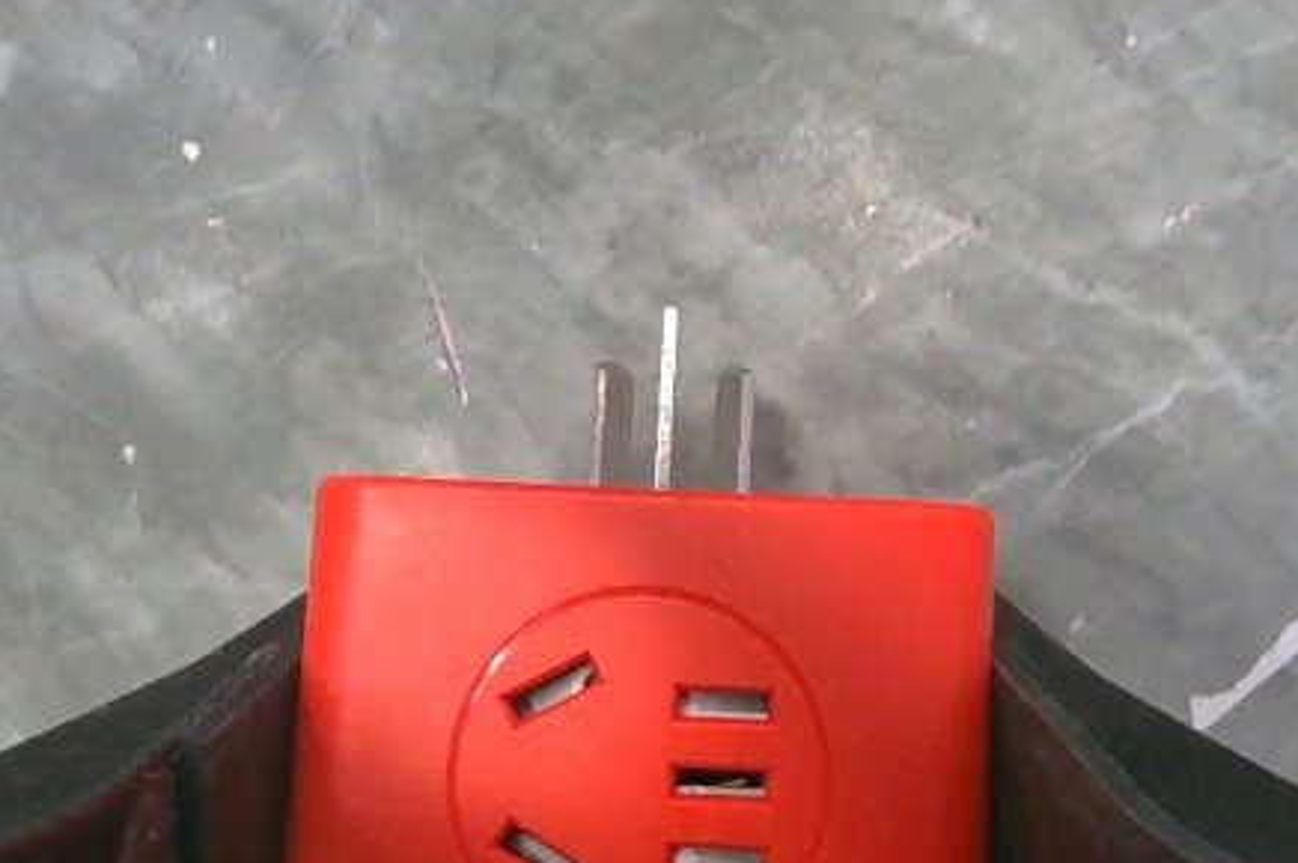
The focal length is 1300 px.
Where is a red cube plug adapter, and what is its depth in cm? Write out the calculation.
Pixel: (644, 769)
Endpoints: (298, 729), (986, 740)
Size in the image = sqrt((986 - 298)**2 + (740 - 729)**2) = 688 px
Real size ~ 5.8 cm
Distance = focal length * real size / size in the image = 1300 * 5.8 / 688 = 11.0 cm
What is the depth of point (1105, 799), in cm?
8.2
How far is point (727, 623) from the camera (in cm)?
10.7
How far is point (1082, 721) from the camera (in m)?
0.096
